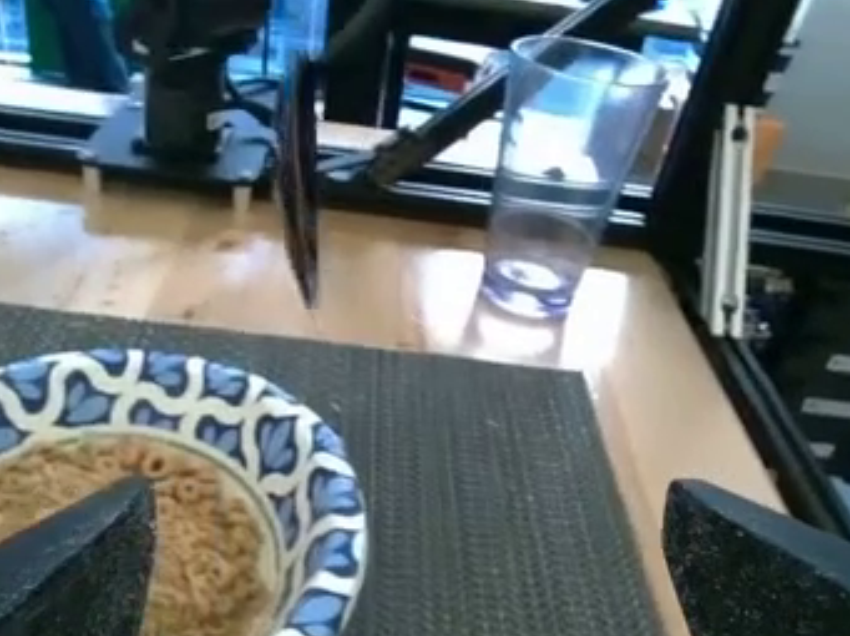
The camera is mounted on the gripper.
Q: Measure the sideways offset of the bowl near (178, 397) from the jaws. (Unit: meters) Round it. Number only. Use signs: + is right.
A: -0.08
Q: How far must the end effector move forward until its tips are level with the bowl near (178, 397) (meters)? Round it. Number only.
A: 0.23
